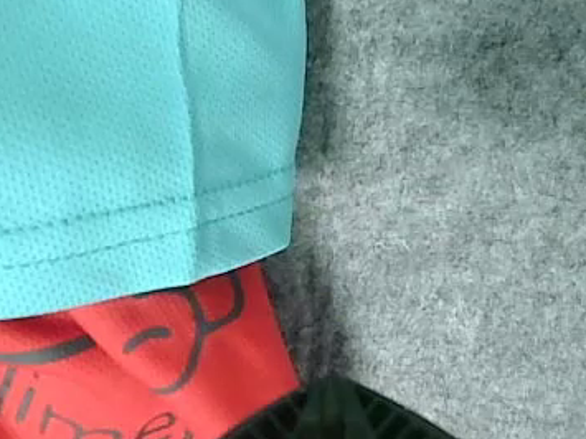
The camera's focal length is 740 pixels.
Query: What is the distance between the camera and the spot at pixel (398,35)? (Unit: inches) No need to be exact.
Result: 7
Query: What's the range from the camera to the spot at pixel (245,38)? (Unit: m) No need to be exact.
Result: 0.16
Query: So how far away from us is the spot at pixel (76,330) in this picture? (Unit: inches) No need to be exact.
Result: 6
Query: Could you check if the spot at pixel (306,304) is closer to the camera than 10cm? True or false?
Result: False.
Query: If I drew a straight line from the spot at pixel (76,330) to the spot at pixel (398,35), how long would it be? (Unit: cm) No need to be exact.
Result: 10
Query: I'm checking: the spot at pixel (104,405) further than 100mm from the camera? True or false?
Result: True.
